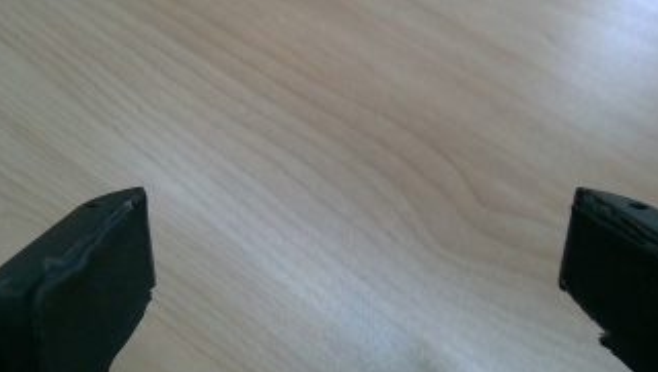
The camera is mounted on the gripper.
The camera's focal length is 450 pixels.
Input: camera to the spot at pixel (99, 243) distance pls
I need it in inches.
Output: 2.8in
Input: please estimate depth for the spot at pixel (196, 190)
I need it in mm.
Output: 175mm
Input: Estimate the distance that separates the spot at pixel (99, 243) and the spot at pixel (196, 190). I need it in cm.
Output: 10.6cm
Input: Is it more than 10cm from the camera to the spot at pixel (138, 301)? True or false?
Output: False
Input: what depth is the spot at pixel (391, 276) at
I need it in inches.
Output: 6.3in
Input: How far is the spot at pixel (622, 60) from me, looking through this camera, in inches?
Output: 8.7in
